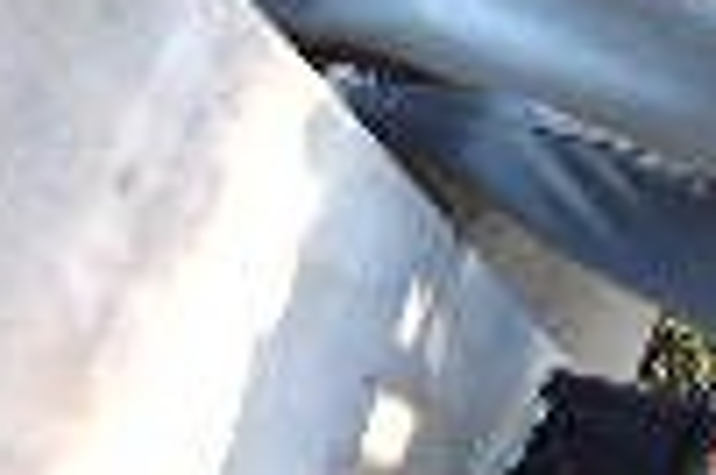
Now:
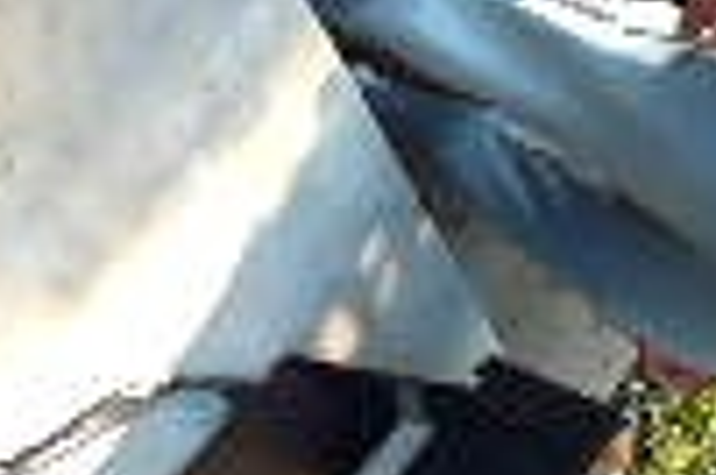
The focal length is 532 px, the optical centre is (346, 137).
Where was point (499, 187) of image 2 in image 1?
[548, 194]
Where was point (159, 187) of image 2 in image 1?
[89, 347]
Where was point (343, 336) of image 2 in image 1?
[394, 428]
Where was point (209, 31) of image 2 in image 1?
[106, 100]
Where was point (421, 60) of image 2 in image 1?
[430, 52]
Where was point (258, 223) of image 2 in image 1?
[260, 342]
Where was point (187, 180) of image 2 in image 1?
[128, 323]
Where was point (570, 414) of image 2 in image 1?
[661, 426]
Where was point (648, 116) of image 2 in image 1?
out of view
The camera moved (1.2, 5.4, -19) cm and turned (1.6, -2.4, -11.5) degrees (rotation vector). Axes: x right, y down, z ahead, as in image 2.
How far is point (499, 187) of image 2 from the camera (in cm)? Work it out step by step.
In image 1: (548, 194)
Lens distortion: too large to triangulate
Depth ≈ 76.5 cm
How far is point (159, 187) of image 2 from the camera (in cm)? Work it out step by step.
In image 1: (89, 347)
Lens distortion: too large to triangulate
Depth ≈ 47.0 cm
